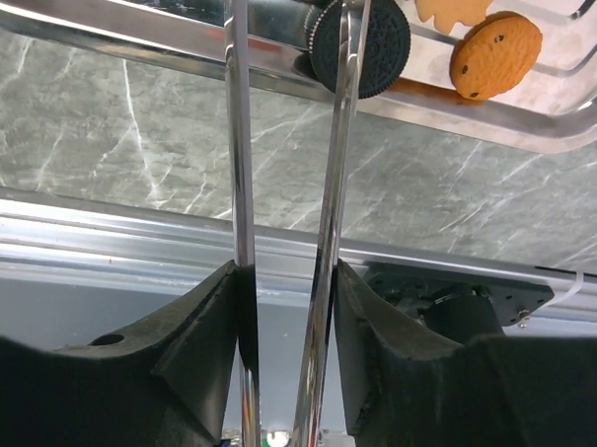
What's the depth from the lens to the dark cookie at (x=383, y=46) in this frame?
17.3 centimetres.
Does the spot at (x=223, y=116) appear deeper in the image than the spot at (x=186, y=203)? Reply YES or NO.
NO.
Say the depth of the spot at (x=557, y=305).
40.8 centimetres.
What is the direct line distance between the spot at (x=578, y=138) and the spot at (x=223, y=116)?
21.0 centimetres.
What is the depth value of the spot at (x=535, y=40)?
18.5 centimetres.
